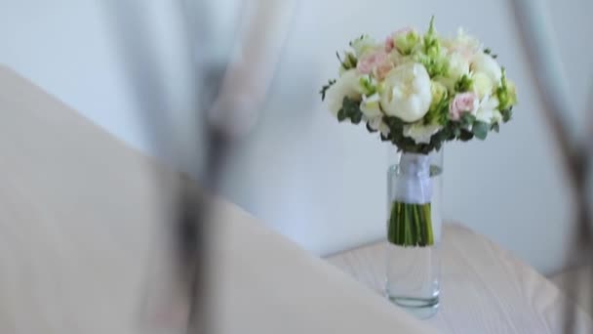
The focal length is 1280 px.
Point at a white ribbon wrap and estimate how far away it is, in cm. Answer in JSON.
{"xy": [414, 180], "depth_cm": 163.8}
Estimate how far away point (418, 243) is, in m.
1.677
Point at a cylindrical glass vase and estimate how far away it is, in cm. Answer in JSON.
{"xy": [415, 232], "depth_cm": 167.2}
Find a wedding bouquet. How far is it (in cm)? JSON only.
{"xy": [419, 105], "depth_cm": 151.5}
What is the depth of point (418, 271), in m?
1.683
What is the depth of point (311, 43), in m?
1.703
